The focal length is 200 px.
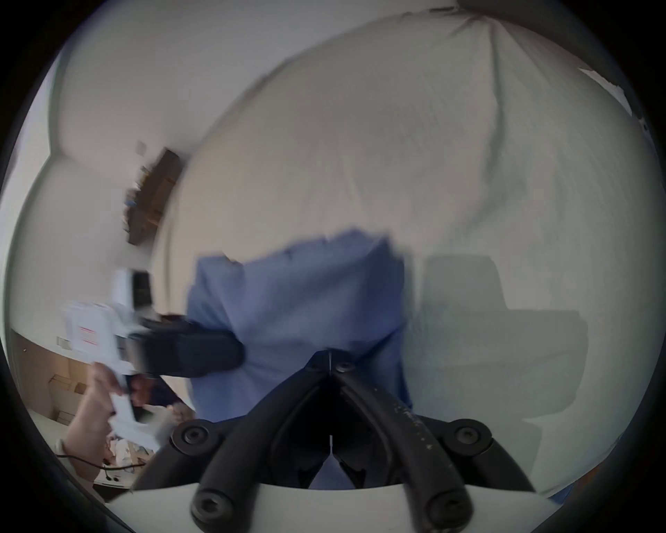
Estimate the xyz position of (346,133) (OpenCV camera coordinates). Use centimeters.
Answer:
(1.5, -14.9, 18.7)

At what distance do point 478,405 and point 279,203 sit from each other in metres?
0.252

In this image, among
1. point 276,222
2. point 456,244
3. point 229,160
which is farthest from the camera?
point 229,160

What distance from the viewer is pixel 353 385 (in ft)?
0.230

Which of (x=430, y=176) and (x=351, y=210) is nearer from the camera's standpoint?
(x=430, y=176)

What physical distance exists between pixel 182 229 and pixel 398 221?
0.597 meters

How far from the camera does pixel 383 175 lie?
148 millimetres

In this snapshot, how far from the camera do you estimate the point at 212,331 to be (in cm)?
14.5

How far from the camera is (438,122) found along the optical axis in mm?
130

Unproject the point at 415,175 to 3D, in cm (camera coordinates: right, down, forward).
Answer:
(6.3, -7.1, 13.3)

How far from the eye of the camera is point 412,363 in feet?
0.343

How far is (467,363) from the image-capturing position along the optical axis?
0.286 ft

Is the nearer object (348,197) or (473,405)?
(473,405)

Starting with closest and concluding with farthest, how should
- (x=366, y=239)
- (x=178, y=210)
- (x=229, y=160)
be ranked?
(x=366, y=239) < (x=229, y=160) < (x=178, y=210)

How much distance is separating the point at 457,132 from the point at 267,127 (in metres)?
0.356

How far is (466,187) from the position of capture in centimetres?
11.0

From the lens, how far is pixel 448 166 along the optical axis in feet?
0.392

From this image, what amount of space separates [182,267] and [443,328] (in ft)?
1.610

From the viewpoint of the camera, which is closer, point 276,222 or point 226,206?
point 276,222

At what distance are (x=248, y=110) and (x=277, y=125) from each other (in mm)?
394

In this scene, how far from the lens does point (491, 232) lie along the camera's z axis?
9.6 cm

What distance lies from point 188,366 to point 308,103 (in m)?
0.406

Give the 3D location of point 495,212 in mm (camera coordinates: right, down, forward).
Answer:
(105, -35, 96)
